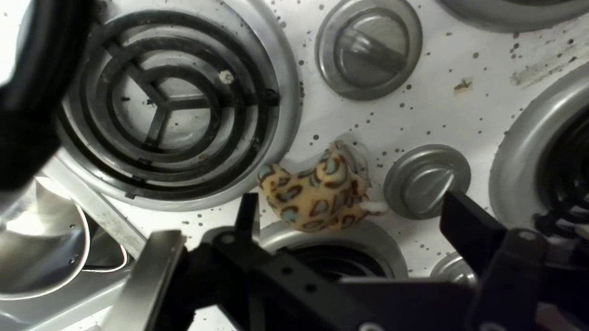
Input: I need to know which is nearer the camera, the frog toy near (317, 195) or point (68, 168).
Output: frog toy near (317, 195)
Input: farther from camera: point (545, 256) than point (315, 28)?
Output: no
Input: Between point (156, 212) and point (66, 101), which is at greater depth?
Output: point (156, 212)
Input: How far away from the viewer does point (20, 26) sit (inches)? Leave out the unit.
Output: 5.8
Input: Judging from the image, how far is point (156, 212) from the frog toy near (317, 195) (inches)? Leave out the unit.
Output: 4.2
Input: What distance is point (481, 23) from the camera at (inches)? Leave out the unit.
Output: 6.2
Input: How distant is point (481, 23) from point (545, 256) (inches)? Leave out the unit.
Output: 4.4
